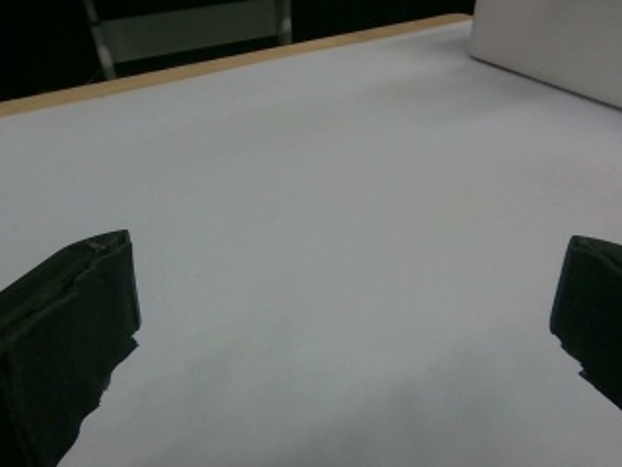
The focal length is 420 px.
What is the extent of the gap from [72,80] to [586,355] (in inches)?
73.42

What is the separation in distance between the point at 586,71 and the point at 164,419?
0.429 meters

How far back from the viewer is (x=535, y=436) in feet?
0.509

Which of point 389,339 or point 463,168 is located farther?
point 463,168

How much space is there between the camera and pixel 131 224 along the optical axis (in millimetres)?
247

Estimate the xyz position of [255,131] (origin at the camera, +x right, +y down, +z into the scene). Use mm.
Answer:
(-45, -82, 339)

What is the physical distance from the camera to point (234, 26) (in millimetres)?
1754

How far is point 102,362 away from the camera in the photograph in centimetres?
7.5

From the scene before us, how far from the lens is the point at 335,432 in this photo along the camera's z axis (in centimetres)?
15.5

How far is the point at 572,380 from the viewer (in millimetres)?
173

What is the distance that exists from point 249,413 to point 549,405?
0.116 metres

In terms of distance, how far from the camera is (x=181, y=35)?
166.9 cm

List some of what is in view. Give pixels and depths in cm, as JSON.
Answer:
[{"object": "pale tray wall", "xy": [593, 59], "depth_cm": 36.8}]

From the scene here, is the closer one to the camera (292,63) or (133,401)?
(133,401)

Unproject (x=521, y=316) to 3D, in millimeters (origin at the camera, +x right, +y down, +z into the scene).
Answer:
(98, 39, 198)

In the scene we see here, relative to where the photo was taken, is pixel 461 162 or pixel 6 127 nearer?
pixel 461 162

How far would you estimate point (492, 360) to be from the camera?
0.589ft

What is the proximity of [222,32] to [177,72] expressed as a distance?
4.700 feet
